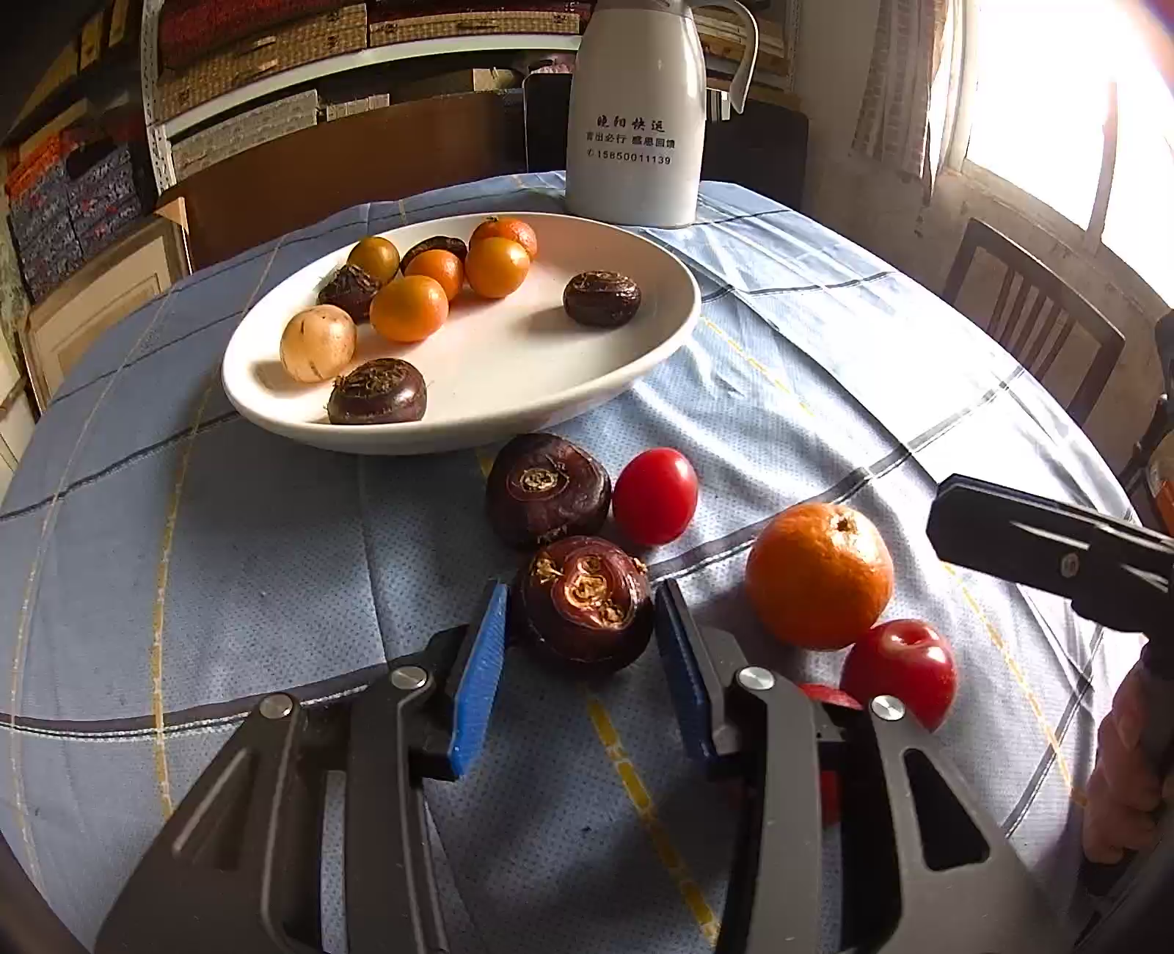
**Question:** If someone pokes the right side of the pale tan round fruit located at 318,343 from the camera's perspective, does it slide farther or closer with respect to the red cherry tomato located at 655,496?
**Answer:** farther

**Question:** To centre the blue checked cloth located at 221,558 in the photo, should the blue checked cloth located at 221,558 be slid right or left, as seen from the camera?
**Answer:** right

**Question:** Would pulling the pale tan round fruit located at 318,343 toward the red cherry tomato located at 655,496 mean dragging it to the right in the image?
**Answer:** yes

